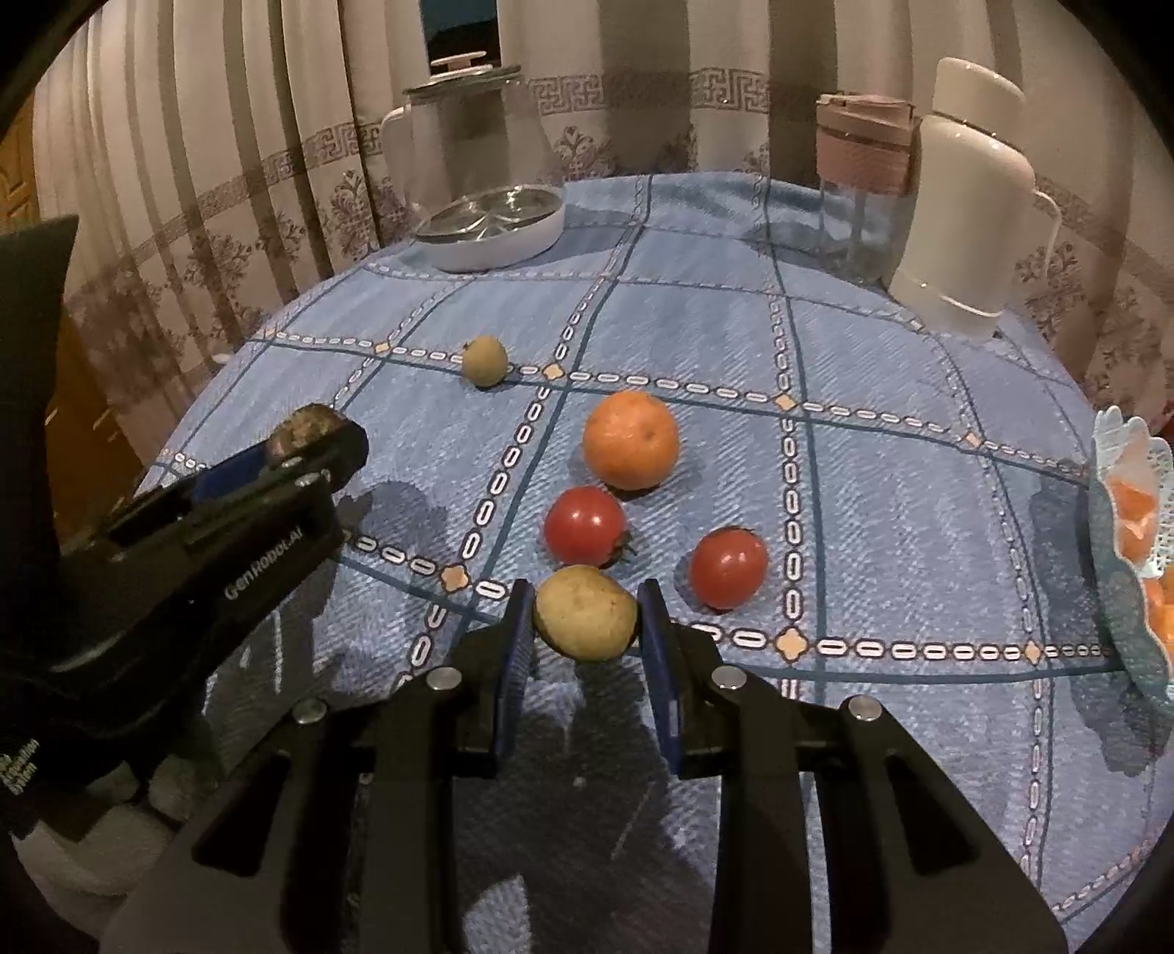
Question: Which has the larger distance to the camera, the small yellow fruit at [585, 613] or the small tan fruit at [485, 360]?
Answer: the small tan fruit

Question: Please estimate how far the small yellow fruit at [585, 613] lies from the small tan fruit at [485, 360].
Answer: 6.7 inches

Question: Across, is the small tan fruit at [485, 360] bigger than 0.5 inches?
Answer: yep

